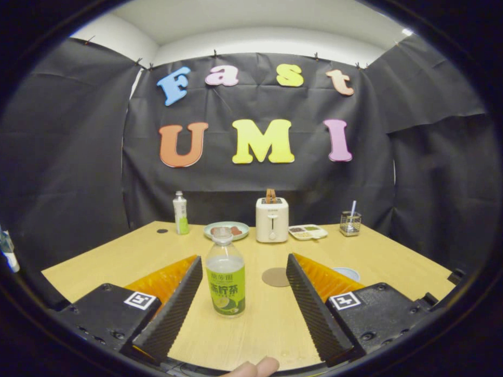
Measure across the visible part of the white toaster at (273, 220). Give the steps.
Physical span ≈ 11.9 cm
Opposite edges: (256, 220), (288, 220)
Apparent span = 288 - 256 = 32 px
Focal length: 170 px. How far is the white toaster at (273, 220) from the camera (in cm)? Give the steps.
Depth = focal length * physical span / apparent span = 170 * 11.9 / 32 = 63.2 cm
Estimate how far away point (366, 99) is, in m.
0.882
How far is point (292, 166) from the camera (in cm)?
93.1
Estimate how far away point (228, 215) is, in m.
0.935
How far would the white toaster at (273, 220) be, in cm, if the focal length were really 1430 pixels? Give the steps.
Depth = focal length * physical span / apparent span = 1430 * 11.9 / 32 = 531.8 cm
